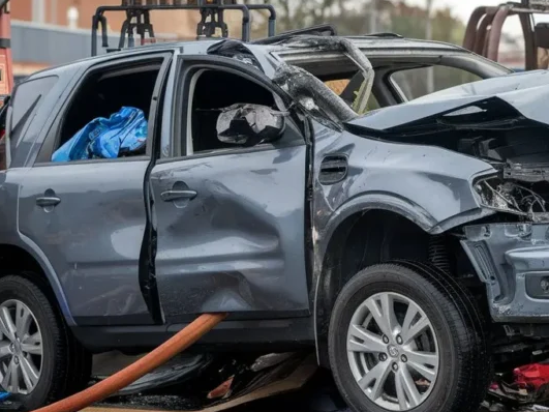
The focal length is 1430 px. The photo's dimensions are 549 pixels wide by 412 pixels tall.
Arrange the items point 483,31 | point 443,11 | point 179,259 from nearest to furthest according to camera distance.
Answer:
point 179,259 < point 483,31 < point 443,11

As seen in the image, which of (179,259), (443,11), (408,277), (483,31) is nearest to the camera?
(408,277)

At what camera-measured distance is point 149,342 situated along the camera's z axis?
6.87 metres

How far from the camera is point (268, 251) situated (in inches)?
241

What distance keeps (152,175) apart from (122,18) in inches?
1134

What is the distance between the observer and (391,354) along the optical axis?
562 centimetres

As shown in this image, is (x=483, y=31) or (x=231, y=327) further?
(x=483, y=31)

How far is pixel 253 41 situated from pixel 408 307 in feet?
5.80

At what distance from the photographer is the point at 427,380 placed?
5618 millimetres

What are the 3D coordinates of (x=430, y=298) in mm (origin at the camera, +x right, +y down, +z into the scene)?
(593, 352, 5428)

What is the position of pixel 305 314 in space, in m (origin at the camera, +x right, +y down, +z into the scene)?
(0.13, 0.46, 6.07)

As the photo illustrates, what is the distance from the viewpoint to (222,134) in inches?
240

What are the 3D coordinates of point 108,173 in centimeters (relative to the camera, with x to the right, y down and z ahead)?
(-79, -16, 691)

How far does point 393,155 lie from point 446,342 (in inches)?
32.1

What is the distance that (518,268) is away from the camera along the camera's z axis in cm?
531

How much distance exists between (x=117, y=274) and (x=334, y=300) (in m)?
1.28

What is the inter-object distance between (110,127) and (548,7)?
4.43m

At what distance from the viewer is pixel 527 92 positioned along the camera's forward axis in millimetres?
5651

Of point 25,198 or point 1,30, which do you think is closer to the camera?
point 25,198

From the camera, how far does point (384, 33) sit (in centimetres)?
752

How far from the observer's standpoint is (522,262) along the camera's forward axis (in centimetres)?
531

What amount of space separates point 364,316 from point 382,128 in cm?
76
